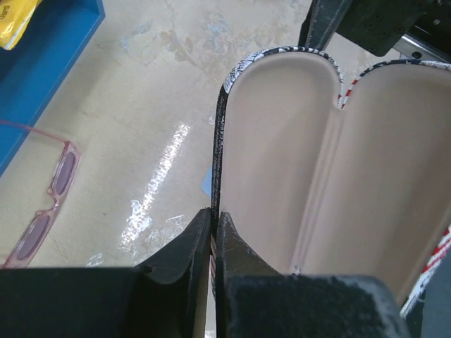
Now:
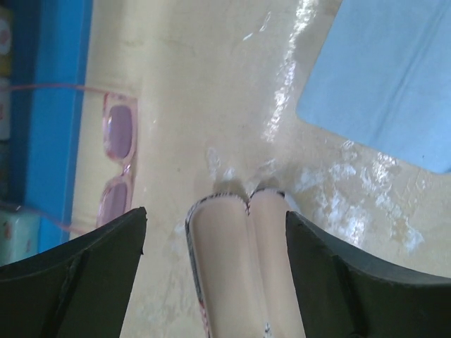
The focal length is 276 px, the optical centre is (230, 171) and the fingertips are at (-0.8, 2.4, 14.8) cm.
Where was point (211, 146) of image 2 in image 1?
[136, 199]
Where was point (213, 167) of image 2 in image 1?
[134, 215]
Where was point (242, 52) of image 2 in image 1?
[172, 143]
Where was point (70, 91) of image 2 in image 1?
[18, 131]
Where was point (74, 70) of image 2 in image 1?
[29, 116]
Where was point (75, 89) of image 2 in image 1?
[23, 130]
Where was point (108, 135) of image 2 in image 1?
[59, 173]
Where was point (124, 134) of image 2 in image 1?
[66, 176]
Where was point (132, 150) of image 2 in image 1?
[65, 191]
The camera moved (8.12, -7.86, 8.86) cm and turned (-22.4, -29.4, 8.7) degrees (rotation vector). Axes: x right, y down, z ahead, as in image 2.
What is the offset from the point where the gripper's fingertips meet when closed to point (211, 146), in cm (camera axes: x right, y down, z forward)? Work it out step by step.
Same point in image 1: (136, 199)
Lens distortion: small
With the camera's turn undone = (136, 199) rotated by (22.4, 29.4, -8.7) degrees = (279, 91)
Parallax in x = 279 − 211 = 68 px
Pixels from centre = 279 − 230 = 49 px
Depth = (focal length × move right − pixels from centre × move ahead) / parallax = (276 × 8.12 − 49 × 8.86) / 68 = (2241.12 − 434.14) / 68 = 1806.98 / 68 = 26.6 cm
Right of the camera = (x − centre x) × depth / focal length = (211 − 230) × 26.6 / 276 = -1.8 cm
Down from the camera = (y − centre y) × depth / focal length = (146 − 171) × 26.6 / 276 = -2.4 cm
From the fingertips = (right, down, depth) − fingertips = (-1.8, -2.4, 26.6) − (-0.8, 2.4, 14.8) = (-1.0, -4.8, 11.8) cm
Would closing now pinch that exact spot? no
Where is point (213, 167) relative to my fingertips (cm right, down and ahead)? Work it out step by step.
Same point in image 1: (134, 215)
Lens distortion: small
With the camera's turn undone = (134, 215) rotated by (22.4, 29.4, -8.7) degrees = (280, 107)
Parallax in x = 280 − 213 = 67 px
Pixels from centre = 280 − 230 = 50 px
Depth = (focal length × move right − pixels from centre × move ahead) / parallax = (276 × 8.12 − 50 × 8.86) / 67 = (2241.12 − 443) / 67 = 1798.12 / 67 = 26.8 cm
Right of the camera = (x − centre x) × depth / focal length = (213 − 230) × 26.8 / 276 = -1.7 cm
Down from the camera = (y − centre y) × depth / focal length = (167 − 171) × 26.8 / 276 = -0.4 cm
From the fingertips = (right, down, depth) − fingertips = (-1.7, -0.4, 26.8) − (-0.8, 2.4, 14.8) = (-0.9, -2.8, 12.0) cm
Would closing now pinch that exact spot? no
